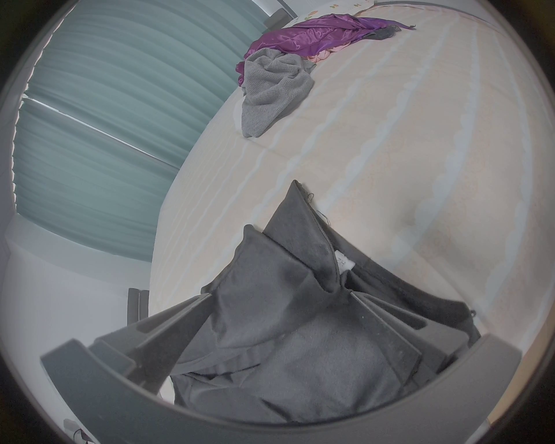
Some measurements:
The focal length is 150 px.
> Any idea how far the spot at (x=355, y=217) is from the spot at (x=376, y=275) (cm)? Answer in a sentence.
The actual distance between the spot at (x=355, y=217) and the spot at (x=376, y=275) is close to 5.1 centimeters.
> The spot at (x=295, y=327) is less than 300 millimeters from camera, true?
Yes
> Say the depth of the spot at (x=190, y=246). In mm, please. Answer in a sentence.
The range from the camera to the spot at (x=190, y=246) is 335 millimeters.
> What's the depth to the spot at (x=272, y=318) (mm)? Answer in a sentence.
From the viewpoint of this photo, the spot at (x=272, y=318) is 135 millimeters away.
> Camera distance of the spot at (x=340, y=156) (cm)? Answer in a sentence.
The estimated depth of the spot at (x=340, y=156) from the camera is 14.8 centimeters.
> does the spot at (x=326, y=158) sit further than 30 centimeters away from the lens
No
